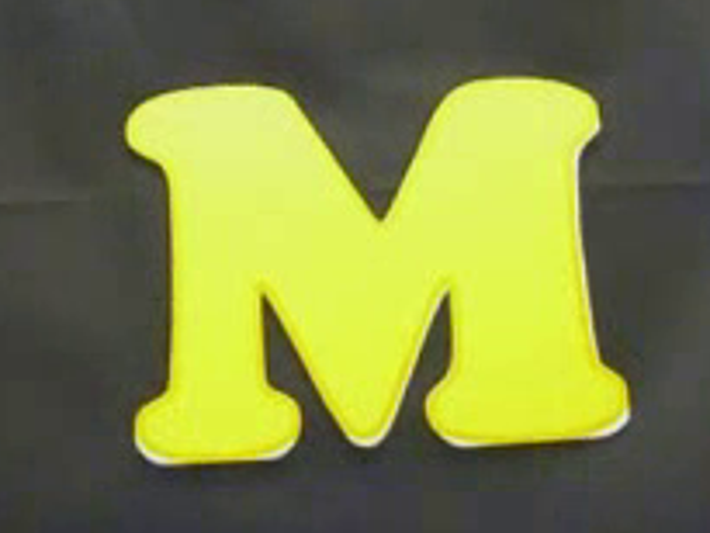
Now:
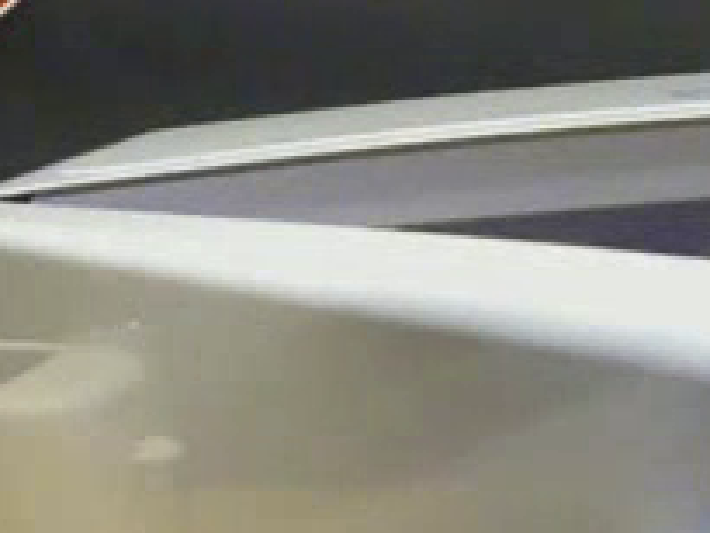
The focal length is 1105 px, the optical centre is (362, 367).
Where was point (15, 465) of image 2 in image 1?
out of view
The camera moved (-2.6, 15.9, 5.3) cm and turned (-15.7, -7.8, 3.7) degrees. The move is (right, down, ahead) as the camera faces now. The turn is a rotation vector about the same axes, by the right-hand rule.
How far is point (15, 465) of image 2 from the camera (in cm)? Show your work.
In image 1: out of view, so can't triangulate
Estimated depth ≈ 29.8 cm
